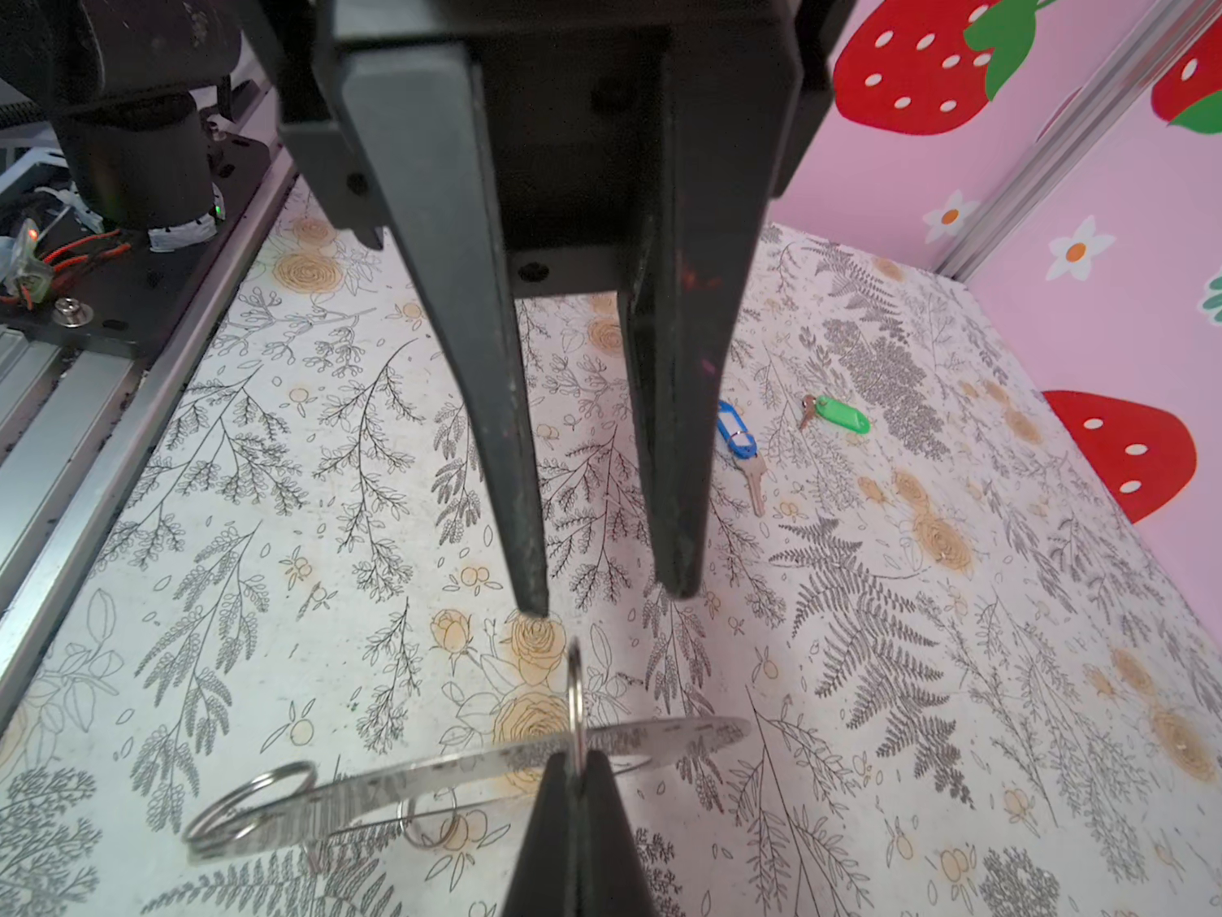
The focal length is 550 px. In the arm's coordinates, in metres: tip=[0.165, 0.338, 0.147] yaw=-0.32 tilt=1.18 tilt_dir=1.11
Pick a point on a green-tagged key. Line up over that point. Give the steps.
Green-tagged key: pixel (834, 411)
Spot straight below the gripper: (448, 874)
Error right in the picture ≈ 0.256 m
Error up in the picture ≈ 0.283 m
Picture right, in the arm's axes = (cos(yaw), sin(yaw)) = (cos(-0.32), sin(-0.32)) = (0.949, -0.315)
Picture up, in the arm's axes = (-sin(yaw), cos(yaw)) = (0.315, 0.949)
Move = error right × picture right + error up × picture up = 0.256 × (0.949, -0.315) + 0.283 × (0.315, 0.949) = (0.332, 0.188) m
New position = tip + move = (0.165, 0.338) + (0.332, 0.188) = (0.497, 0.526) m
Length of the move = √(0.332² + 0.188²) = 0.382 m
Lined up before moving (within 0.02 m)? 0.382 ≥ 0.02, so no
